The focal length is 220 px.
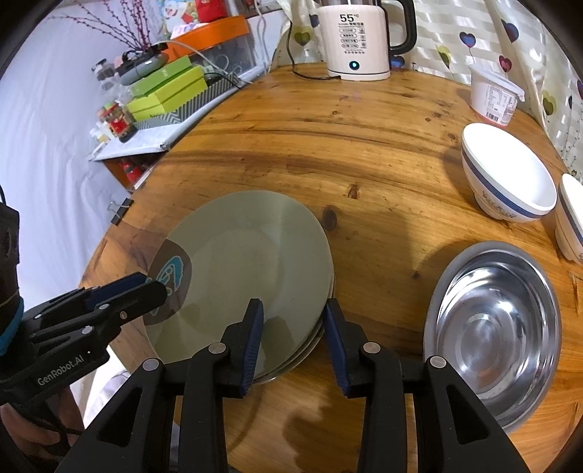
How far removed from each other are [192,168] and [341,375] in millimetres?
311

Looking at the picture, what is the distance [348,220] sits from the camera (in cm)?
18.5

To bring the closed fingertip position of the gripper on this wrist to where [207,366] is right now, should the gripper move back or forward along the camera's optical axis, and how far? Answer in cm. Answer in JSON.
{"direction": "back", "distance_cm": 6.4}

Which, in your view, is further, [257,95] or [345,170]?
[257,95]

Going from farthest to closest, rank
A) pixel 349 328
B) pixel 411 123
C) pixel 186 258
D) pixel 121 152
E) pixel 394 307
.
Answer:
pixel 121 152 → pixel 411 123 → pixel 186 258 → pixel 394 307 → pixel 349 328

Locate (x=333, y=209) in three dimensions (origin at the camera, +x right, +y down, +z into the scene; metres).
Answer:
(0.037, -0.033, 0.194)

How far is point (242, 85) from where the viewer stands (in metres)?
0.51

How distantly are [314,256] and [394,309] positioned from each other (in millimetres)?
70

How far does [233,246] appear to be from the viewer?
170 mm

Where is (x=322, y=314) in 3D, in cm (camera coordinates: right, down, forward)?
(1.7, 3.6, 11.6)

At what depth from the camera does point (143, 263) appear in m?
0.22

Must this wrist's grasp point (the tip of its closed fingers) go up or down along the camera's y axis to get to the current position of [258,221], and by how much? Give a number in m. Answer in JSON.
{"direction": "up", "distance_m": 0.056}

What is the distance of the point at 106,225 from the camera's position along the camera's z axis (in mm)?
848

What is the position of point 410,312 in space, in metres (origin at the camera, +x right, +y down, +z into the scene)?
(0.084, 0.046, 0.137)

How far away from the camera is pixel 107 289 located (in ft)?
0.42

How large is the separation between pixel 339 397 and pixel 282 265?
0.10 meters

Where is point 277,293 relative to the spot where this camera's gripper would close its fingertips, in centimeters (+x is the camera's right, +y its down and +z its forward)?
(-0.9, -0.8, 0.8)

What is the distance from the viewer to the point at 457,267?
105 mm

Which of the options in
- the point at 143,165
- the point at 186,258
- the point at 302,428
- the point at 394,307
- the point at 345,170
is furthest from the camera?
the point at 143,165

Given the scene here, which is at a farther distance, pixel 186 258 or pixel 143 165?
pixel 143 165

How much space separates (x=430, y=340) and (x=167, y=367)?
121mm

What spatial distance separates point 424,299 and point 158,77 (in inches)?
25.73

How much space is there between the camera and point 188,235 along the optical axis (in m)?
0.18

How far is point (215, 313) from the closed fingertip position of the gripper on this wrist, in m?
0.06

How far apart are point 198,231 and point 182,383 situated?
0.14 metres

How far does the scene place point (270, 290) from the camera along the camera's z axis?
0.14 metres

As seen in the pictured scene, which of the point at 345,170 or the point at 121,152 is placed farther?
the point at 121,152
